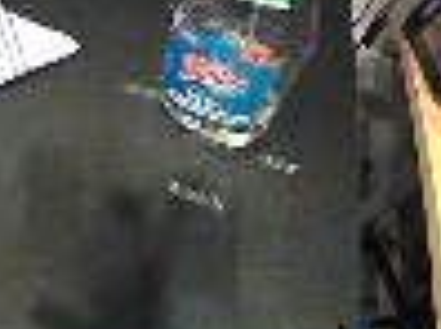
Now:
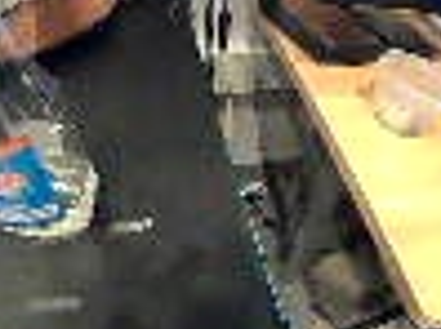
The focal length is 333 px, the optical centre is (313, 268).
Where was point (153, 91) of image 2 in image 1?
[313, 57]
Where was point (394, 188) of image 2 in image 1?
out of view
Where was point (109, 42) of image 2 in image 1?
out of view
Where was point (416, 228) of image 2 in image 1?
out of view
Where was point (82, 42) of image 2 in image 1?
out of view
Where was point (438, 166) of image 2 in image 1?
out of view
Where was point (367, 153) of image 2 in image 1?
out of view
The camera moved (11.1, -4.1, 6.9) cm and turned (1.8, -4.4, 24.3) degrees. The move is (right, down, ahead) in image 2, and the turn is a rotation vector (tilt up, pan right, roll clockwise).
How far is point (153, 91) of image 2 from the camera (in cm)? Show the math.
Same point in image 1: (313, 57)
Lens distortion: too large to triangulate
Depth by eye ≈ 35.6 cm
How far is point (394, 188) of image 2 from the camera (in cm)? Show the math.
Same point in image 1: out of view, so can't triangulate
Depth by eye ≈ 38.7 cm
